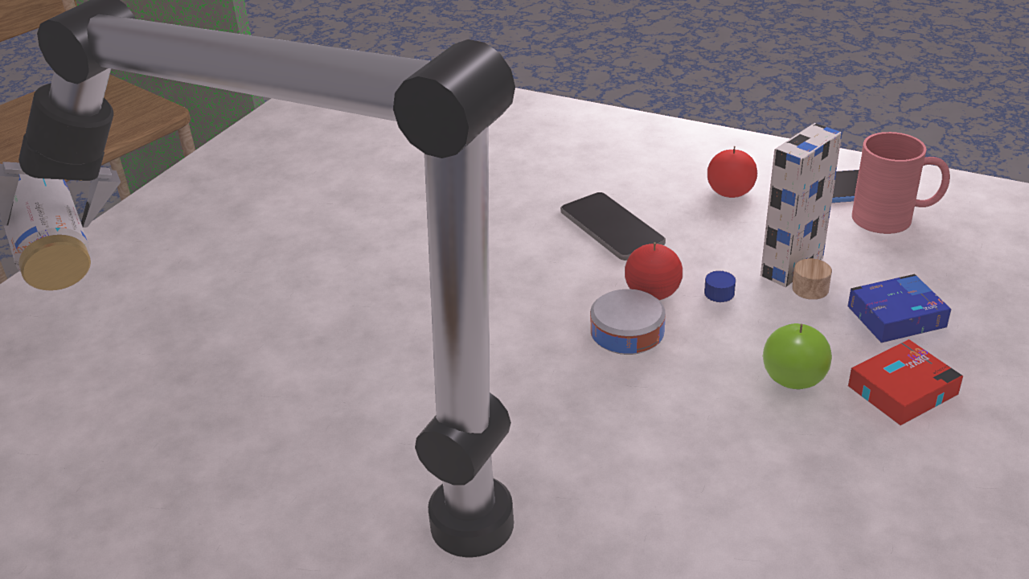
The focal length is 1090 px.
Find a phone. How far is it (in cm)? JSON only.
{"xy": [611, 224], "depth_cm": 142.8}
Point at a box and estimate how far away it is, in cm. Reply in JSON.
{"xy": [799, 201], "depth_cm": 124.6}
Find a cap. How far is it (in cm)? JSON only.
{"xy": [719, 286], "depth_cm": 128.6}
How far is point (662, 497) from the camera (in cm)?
105.2
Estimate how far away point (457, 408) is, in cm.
90.9
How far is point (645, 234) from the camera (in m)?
1.406
